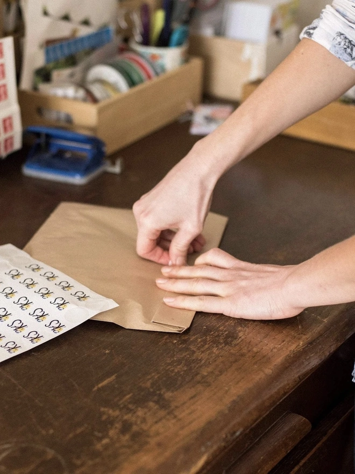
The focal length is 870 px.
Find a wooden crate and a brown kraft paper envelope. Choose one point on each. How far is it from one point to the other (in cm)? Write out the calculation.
Wooden crate: pixel (123, 107), depth ≈ 136.7 cm
Brown kraft paper envelope: pixel (114, 262), depth ≈ 110.1 cm
Gap across the image ≈ 23.5 cm
Depth gap = 136.7 - 110.1 = 26.6 cm
Total distance = sqrt(gap across the image^2 + depth gap^2) = sqrt(23.5^2 + 26.6^2) = 35.5 cm
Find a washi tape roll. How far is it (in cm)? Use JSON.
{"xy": [107, 77], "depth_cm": 140.8}
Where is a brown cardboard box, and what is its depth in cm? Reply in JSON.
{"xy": [239, 60], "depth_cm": 159.7}
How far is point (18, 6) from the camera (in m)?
1.354
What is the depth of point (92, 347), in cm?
98.0
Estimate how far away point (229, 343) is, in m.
0.996
